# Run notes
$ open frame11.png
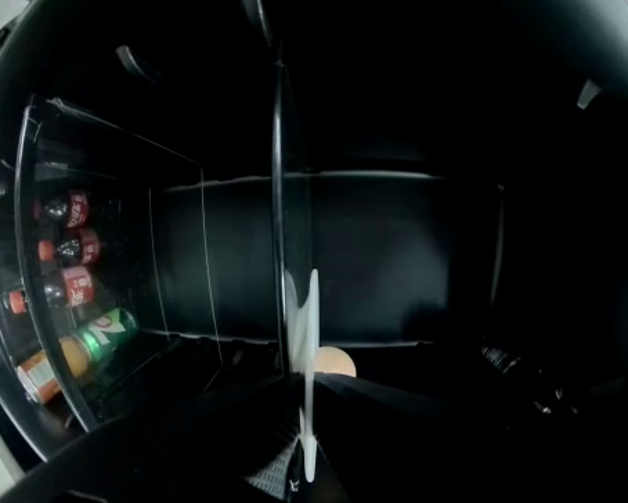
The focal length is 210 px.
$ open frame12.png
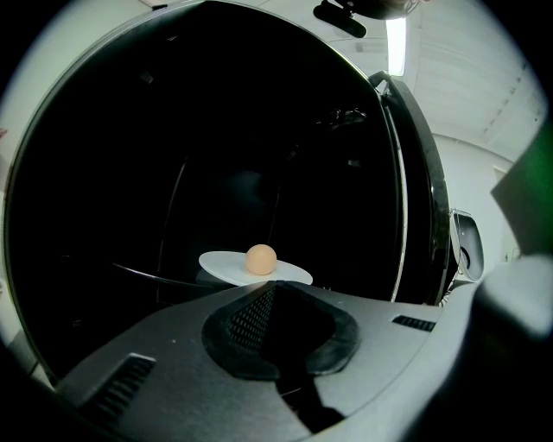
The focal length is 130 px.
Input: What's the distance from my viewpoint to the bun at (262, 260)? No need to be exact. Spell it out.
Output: Fifteen centimetres.
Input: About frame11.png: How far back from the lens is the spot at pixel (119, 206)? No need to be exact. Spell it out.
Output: Thirty-two centimetres.
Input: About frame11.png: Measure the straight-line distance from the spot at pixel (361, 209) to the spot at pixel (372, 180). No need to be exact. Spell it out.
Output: Five centimetres.
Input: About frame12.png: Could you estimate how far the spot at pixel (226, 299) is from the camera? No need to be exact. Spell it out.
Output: Seven centimetres.
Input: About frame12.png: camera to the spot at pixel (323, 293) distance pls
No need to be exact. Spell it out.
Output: Eight centimetres.
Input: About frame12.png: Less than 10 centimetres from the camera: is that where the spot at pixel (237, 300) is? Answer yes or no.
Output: Yes.
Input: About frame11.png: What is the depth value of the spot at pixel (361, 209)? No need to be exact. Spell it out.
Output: Thirty-one centimetres.
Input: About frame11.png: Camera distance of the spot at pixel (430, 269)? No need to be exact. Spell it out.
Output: Thirty-one centimetres.
